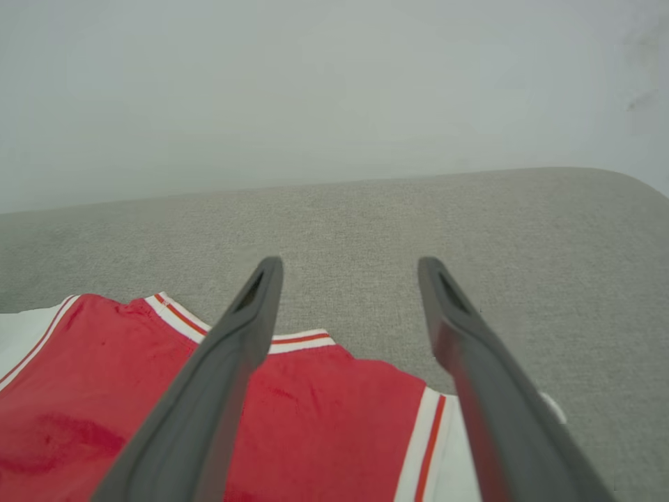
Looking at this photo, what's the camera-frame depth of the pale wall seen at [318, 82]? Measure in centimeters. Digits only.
51.2
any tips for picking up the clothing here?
pinch a fold of the fabric gently and lift it slowly so it doesn't slip or snag.
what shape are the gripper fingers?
long and narrow, with rounded tips
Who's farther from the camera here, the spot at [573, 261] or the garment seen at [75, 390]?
spot at [573, 261]
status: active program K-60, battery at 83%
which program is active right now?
the active program is K-60.
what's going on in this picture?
a red garment with white striped trim lies on a grey fabric surface in front of a pale wall, with two dark gripper fingers reaching in.
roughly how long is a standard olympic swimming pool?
50 metres
